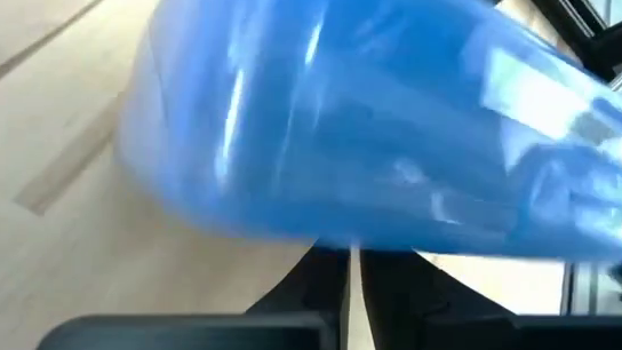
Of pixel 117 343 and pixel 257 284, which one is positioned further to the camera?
pixel 257 284

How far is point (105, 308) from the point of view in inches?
6.01

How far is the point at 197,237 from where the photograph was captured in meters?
0.175

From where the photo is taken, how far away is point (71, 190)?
0.519 feet

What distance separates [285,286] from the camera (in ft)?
0.219

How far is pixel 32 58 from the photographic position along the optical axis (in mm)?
164

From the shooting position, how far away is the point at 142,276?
162mm

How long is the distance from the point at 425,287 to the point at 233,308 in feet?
0.427

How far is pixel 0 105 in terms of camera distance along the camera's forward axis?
154 millimetres

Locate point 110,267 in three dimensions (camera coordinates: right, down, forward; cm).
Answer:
(-8.4, 3.9, 15.8)

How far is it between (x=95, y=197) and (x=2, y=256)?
0.037 metres

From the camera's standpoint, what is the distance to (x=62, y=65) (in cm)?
16.9

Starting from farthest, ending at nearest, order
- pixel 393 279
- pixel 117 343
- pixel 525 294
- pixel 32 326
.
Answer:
pixel 525 294
pixel 32 326
pixel 393 279
pixel 117 343

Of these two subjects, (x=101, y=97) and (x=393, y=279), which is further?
(x=101, y=97)

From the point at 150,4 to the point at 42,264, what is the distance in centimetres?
13.7

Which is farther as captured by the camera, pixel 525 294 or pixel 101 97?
pixel 525 294

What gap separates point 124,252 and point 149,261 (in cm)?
1.1

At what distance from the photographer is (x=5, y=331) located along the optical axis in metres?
0.137

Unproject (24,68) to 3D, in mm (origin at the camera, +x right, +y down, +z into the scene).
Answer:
(-123, -46, 162)

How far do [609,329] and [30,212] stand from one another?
0.595 ft

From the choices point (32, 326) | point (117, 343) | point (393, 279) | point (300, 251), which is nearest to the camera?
point (117, 343)

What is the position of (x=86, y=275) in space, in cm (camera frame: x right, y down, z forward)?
(-9.2, 4.1, 15.3)

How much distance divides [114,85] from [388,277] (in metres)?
0.162
